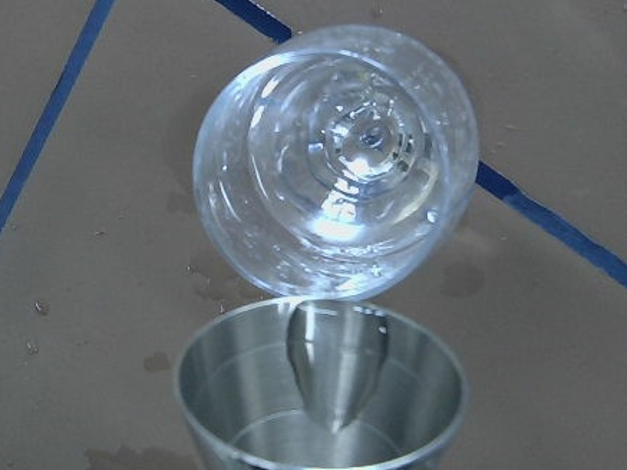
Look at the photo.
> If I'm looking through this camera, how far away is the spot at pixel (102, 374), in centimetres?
42.6
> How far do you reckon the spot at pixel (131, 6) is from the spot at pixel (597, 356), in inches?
12.2
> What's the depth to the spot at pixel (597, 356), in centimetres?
35.5
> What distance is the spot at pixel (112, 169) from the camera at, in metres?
0.388
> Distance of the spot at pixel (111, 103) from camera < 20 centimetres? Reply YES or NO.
NO.
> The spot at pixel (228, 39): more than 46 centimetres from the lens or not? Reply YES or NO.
NO.
